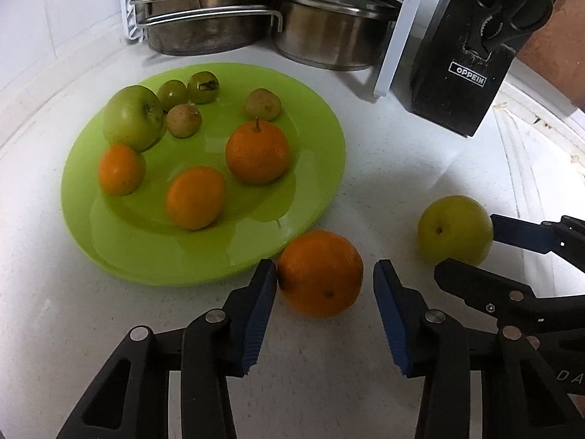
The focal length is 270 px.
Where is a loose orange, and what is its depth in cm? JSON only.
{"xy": [319, 272], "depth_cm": 11.3}
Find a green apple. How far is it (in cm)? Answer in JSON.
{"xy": [133, 117], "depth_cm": 14.2}
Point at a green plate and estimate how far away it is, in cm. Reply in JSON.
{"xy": [323, 128], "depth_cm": 20.2}
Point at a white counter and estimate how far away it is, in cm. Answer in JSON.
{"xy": [319, 390], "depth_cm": 11.0}
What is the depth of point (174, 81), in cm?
19.1
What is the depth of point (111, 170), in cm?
12.8
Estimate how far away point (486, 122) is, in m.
0.318
